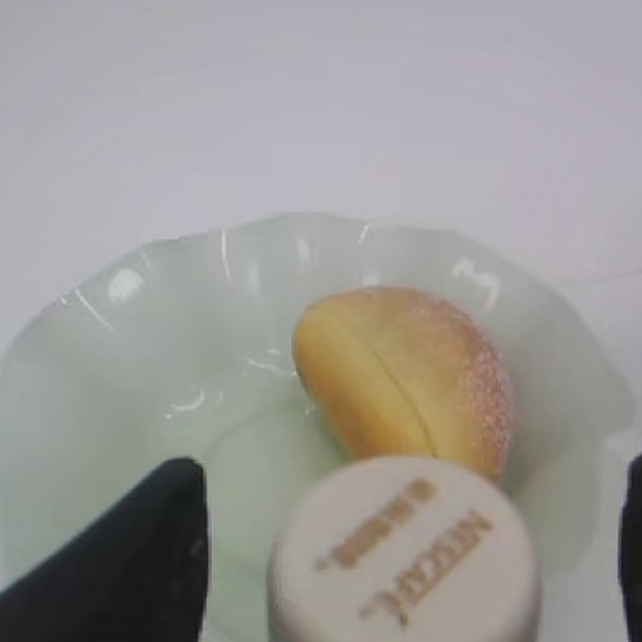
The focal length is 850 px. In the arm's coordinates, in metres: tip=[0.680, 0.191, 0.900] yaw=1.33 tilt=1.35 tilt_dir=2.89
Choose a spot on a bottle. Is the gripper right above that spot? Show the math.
Bottle: pixel (405, 584)
Where the gripper would land: below the picture
Offset right in the picture ≈ -0.003 m
Offset up in the picture ≈ -0.023 m (as if seen from straight overhead; perspective puts the point's pixel above the landing spot)
Picture right, in the arm's axes = (cos(yaw), sin(yaw)) = (cos(1.33), sin(1.33)) = (0.238, 0.971)
Picture up, in the arm's axes = (-sin(yaw), cos(yaw)) = (-0.971, 0.238)
Move = offset right × picture right + offset up × picture up = -0.003 × (0.238, 0.971) + (-0.023) × (-0.971, 0.238) = (0.022, -0.008) m
New position = tip + move = (0.680, 0.191) + (0.022, -0.008) = (0.702, 0.183) m
Length of the move = √(0.022² + (-0.008)²) = 0.023 m
Lined up (within 0.02 m)? 0.023 ≥ 0.02, so no
